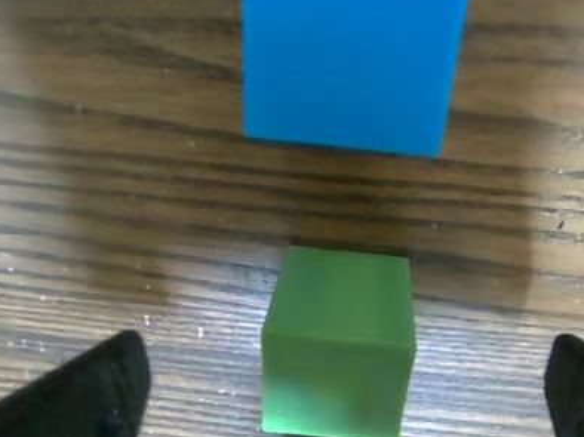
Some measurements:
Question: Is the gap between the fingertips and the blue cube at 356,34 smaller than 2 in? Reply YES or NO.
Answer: NO

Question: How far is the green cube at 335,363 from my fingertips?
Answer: 0.7 in

